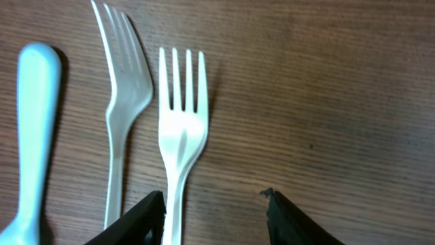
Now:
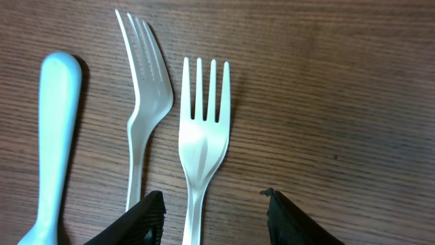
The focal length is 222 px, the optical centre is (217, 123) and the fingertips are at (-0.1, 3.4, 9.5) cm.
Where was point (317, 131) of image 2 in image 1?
[293, 121]
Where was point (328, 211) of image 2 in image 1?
[305, 199]
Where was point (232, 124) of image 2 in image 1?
[210, 114]
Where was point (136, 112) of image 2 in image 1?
[113, 103]
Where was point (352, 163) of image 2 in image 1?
[327, 152]
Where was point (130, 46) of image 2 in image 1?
[107, 37]
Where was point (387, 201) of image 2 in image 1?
[361, 188]
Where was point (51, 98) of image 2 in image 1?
[30, 90]
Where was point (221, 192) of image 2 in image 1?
[201, 181]
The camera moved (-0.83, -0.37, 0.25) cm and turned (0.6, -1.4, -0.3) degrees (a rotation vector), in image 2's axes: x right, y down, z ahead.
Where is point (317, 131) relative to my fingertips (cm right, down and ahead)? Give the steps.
Match in image 1: (293, 121)
Lens distortion: small
Corrected for the turn = (293, 121) rotated by (-0.6, 1.4, 0.3) degrees = (299, 124)
Disparity in x = 299 − 317 = -18 px
Pixels from centre = 299 − 217 = 82 px
Depth = (focal length × move right − pixels from centre × move ahead) / disparity = (222 × (-0.83) − 82 × 0.25) / (-18) = (-184.26 − 20.5) / (-18) = -204.76 / (-18) = 11.4 cm
Right of the camera = (x − centre x) × depth / focal length = (317 − 217) × 11.4 / 222 = 5.1 cm
Down from the camera = (y − centre y) × depth / focal length = (131 − 123) × 11.4 / 222 = 0.4 cm
Offset = (right, down, depth) − fingertips = (5.1, 0.4, 11.4) − (-0.1, 3.4, 9.5) = (5.2, -3.0, 1.9) cm
Would closing now pinch that exact spot? no
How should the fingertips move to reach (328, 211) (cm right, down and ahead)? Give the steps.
Match in image 1: (305, 199)
Lens distortion: small
Corrected for the turn = (305, 199) rotated by (-0.6, 1.4, 0.3) degrees = (311, 203)
Disparity in x = 311 − 328 = -17 px
Pixels from centre = 311 − 217 = 94 px
Depth = (focal length × move right − pixels from centre × move ahead) / disparity = (222 × (-0.83) − 94 × 0.25) / (-17) = (-184.26 − 23.5) / (-17) = -207.76 / (-17) = 12.2 cm
Right of the camera = (x − centre x) × depth / focal length = (328 − 217) × 12.2 / 222 = 6.1 cm
Down from the camera = (y − centre y) × depth / focal length = (211 − 123) × 12.2 / 222 = 4.8 cm
Offset = (right, down, depth) − fingertips = (6.1, 4.8, 12.2) − (-0.1, 3.4, 9.5) = (6.2, 1.4, 2.7) cm
Would closing now pinch that exact spot? no
